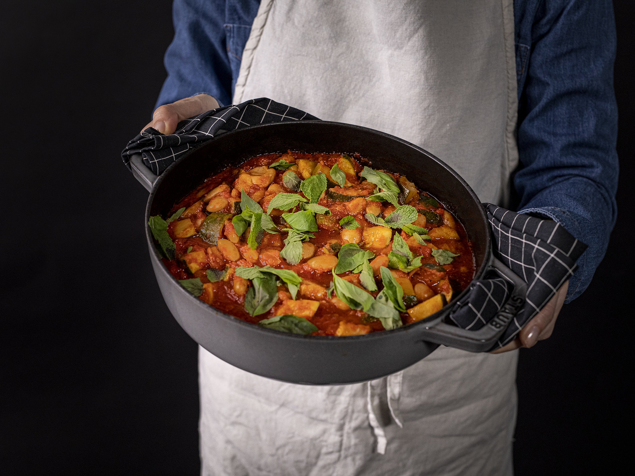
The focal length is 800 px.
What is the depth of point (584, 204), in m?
0.842
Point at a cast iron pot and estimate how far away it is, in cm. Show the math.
Location: (324, 349)
Opposite edges: (146, 212), (518, 308)
Size in pixels = √((518 − 146)² + (308 − 212)²) = 384 px
True size ≈ 30.7 cm
Depth = focal length × true size / size in pixels = 800 × 30.7 / 384 = 64.0 cm
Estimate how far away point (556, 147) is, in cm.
87.6
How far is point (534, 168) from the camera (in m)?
0.898
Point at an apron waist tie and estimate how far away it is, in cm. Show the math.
Location: (384, 406)
Opposite edges: (379, 453), (389, 375)
Size in pixels = √((389 − 379)² + (453 − 375)²) = 79 px
True size ≈ 8.9 cm
Depth = focal length × true size / size in pixels = 800 × 8.9 / 79 = 90.1 cm
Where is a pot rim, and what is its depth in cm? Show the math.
Location: (322, 338)
Opposite edges: (145, 221), (490, 254)
Size in pixels = √((490 − 145)² + (254 − 221)²) = 347 px
True size ≈ 26.8 cm
Depth = focal length × true size / size in pixels = 800 × 26.8 / 347 = 61.8 cm
